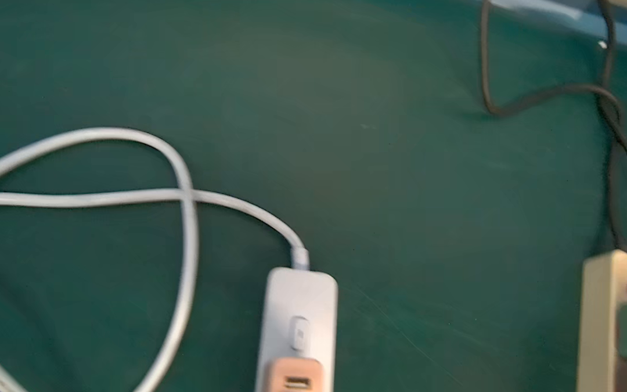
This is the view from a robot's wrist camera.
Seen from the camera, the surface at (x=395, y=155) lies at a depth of 33 cm.
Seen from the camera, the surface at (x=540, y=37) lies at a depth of 42 cm.
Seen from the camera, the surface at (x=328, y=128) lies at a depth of 32 cm.
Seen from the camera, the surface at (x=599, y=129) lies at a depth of 39 cm.
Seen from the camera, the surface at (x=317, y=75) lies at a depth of 34 cm.
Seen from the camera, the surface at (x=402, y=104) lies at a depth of 35 cm.
